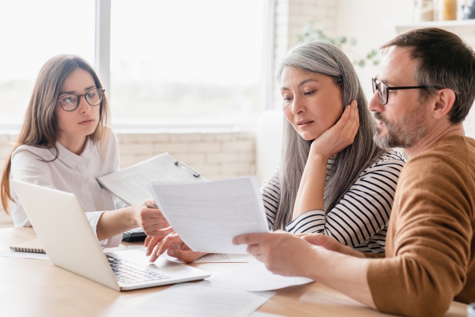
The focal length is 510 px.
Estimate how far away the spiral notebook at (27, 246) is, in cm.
159.9
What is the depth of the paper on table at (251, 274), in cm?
129.9
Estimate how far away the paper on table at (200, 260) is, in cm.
153.8
